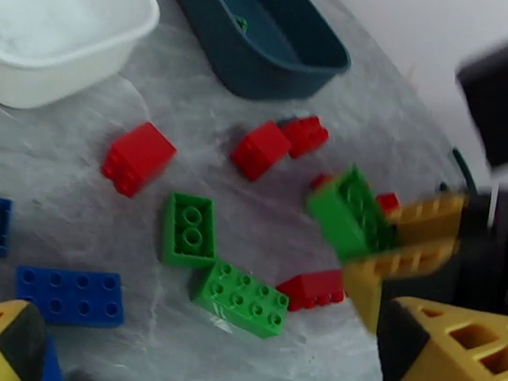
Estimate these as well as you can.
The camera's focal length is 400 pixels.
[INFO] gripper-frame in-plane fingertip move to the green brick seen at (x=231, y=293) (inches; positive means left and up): -0.4, -4.8
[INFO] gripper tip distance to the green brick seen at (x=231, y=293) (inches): 6.5
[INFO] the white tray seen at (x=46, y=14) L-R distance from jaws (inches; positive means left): 6.3
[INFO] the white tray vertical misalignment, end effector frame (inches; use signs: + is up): 1.2
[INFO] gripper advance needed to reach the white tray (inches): 11.7
